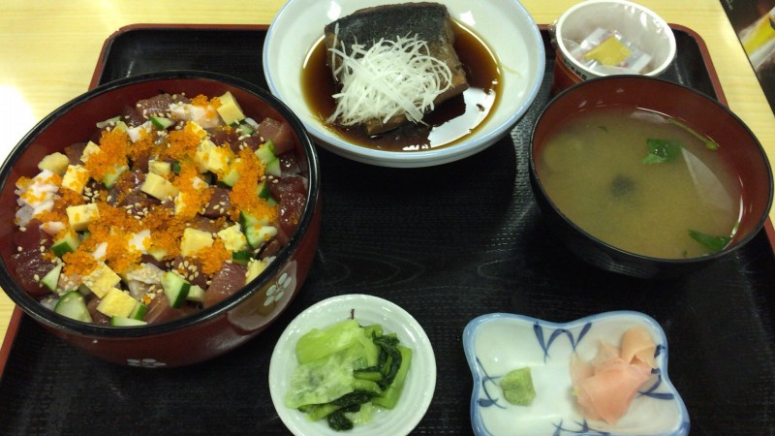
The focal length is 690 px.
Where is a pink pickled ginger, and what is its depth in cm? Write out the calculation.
Location: (613, 376)
Opposite edges: (582, 414), (648, 332)
Span in pixels = sqrt((648 - 582)**2 + (414 - 332)**2) = 105 px
Real span ~ 4.7 cm
Depth = focal length * real span / span in pixels = 690 * 4.7 / 105 = 30.9 cm
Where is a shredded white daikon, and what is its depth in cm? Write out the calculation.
Location: (387, 80)
Opposite edges: (333, 95), (449, 68)
Span in pixels = sqrt((449 - 333)**2 + (95 - 68)**2) = 119 px
Real span ~ 7.1 cm
Depth = focal length * real span / span in pixels = 690 * 7.1 / 119 = 41.2 cm
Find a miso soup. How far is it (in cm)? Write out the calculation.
Location: (640, 182)
Opposite edges: (545, 143), (737, 221)
Span in pixels = sqrt((737 - 545)**2 + (221 - 143)**2) = 207 px
Real span ~ 10.6 cm
Depth = focal length * real span / span in pixels = 690 * 10.6 / 207 = 35.3 cm
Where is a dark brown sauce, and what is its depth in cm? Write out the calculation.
Location: (437, 120)
Opposite edges: (309, 105), (499, 93)
Span in pixels = sqrt((499 - 309)**2 + (105 - 93)**2) = 190 px
Real span ~ 11.7 cm
Depth = focal length * real span / span in pixels = 690 * 11.7 / 190 = 42.5 cm
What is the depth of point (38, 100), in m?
0.439
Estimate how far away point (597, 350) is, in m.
0.329
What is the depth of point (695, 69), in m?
0.438
